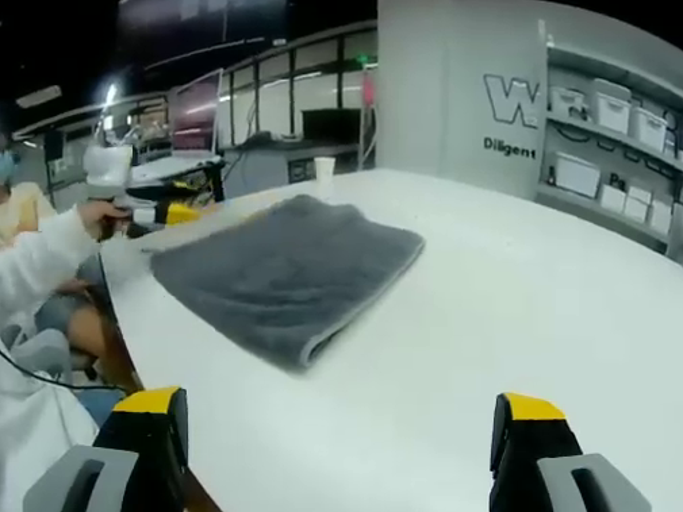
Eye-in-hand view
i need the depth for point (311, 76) 369.2 centimeters
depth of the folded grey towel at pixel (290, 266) 37.7 centimeters
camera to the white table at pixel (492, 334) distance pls 28.5 centimeters
